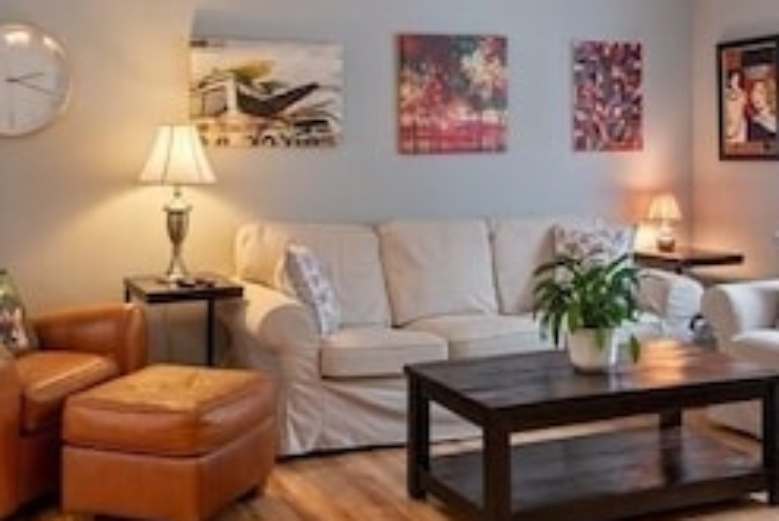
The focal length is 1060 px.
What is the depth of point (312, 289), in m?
4.605
